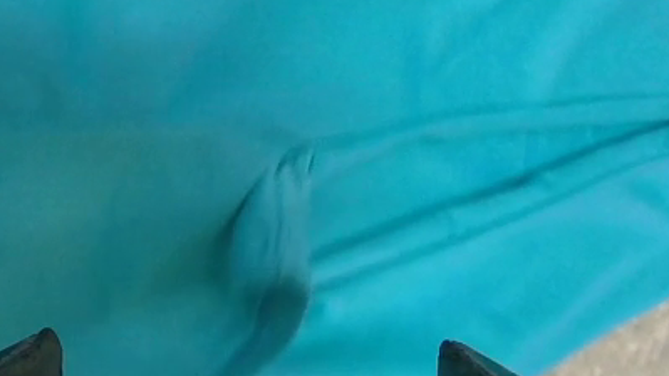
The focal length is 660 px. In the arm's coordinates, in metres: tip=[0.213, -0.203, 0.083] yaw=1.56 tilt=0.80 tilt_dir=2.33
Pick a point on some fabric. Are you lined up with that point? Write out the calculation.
Fabric: at (265, 131)
Going straight down, the gripper lands at: (123, 268)
Gap right in the picture ≈ 0.052 m
Gap up in the picture ≈ 0.038 m
Picture right, in the arm's axes = (cos(yaw), sin(yaw)) = (cos(1.56), sin(1.56)) = (0.011, 1.000)
Picture up, in the arm's axes = (-sin(yaw), cos(yaw)) = (-1.000, 0.011)
Move = gap right × picture right + gap up × picture up = 0.052 × (0.011, 1.000) + 0.038 × (-1.000, 0.011) = (-0.037, 0.052) m
Target = tip + move = (0.213, -0.203) + (-0.037, 0.052) = (0.176, -0.151) m
Length of the move = √((-0.037)² + 0.052²) = 0.064 m
Lined up (within 0.02 m)? 0.064 ≥ 0.02, so no
